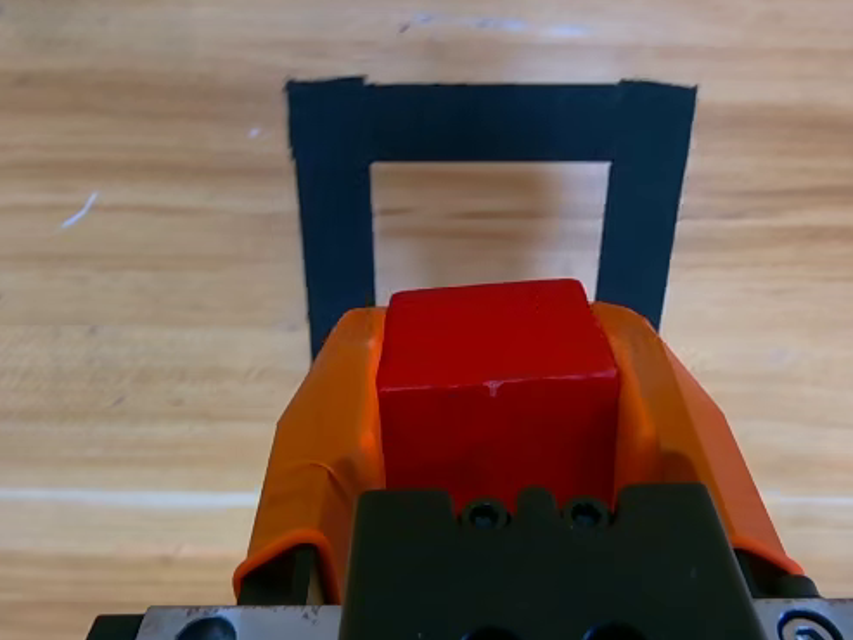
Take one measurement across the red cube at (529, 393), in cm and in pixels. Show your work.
Physical span ≈ 4.0 cm
Opposite edges: (378, 397), (620, 391)
Span in the image = √((620 − 378)² + (397 − 391)²) = 242 px
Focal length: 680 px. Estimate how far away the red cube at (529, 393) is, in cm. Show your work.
Depth = focal length × physical span ÷ span in the image = 680 × 4.0 ÷ 242 = 11.2 cm
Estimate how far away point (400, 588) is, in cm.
7.0
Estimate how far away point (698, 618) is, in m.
0.07
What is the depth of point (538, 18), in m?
0.16
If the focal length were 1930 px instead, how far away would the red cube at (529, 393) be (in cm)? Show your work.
Depth = focal length × physical span ÷ span in the image = 1930 × 4.0 ÷ 242 = 31.9 cm
